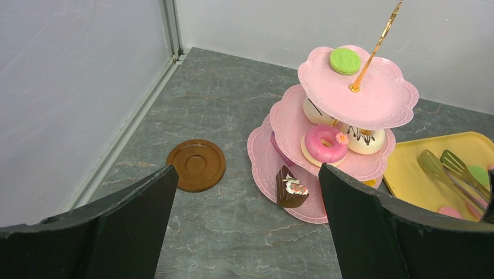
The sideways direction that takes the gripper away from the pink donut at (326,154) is left.
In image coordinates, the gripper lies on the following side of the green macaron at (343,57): left.
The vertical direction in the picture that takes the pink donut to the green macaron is up.
